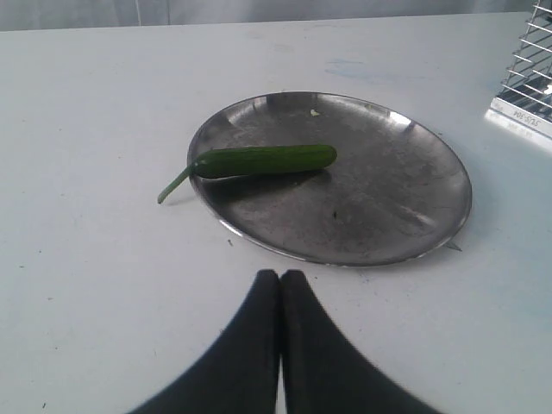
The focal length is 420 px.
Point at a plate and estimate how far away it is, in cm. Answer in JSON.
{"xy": [392, 200], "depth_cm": 35.4}
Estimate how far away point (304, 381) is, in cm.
6.8
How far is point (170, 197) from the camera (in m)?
0.344
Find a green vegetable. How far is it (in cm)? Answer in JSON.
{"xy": [296, 159], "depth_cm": 35.7}
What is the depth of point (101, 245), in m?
0.297
